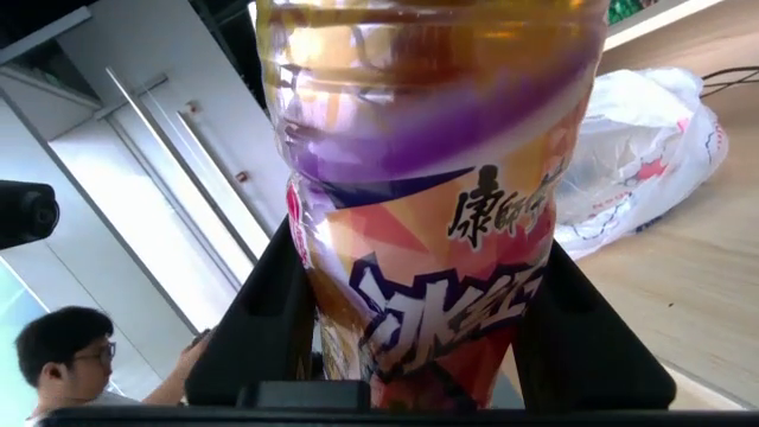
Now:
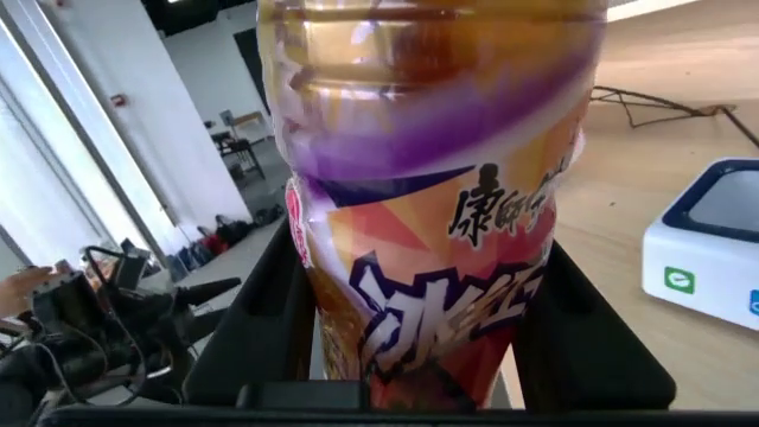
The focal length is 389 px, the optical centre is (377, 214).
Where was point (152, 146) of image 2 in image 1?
[272, 211]
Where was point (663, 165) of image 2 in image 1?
out of view
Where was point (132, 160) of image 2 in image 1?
[258, 226]
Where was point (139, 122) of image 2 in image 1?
[259, 193]
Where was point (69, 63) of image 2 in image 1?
[203, 155]
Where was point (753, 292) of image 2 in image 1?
out of view
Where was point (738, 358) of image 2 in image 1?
out of view
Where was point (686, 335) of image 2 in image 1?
out of view
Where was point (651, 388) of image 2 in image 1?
on the gripper
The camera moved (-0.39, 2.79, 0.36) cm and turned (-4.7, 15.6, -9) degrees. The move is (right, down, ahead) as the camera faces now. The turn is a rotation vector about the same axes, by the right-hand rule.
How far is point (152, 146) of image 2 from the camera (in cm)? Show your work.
In image 1: (272, 211)
Lens distortion: small
Without the rotation = (272, 211) rotated by (4.7, -15.6, 9) degrees = (150, 149)
Disparity in y = 149 - 146 = 3 px, too small to triangulate
Estimated depth ~ 293.4 cm
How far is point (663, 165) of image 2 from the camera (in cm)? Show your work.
In image 1: out of view, so can't triangulate
Estimated depth ~ 45.7 cm
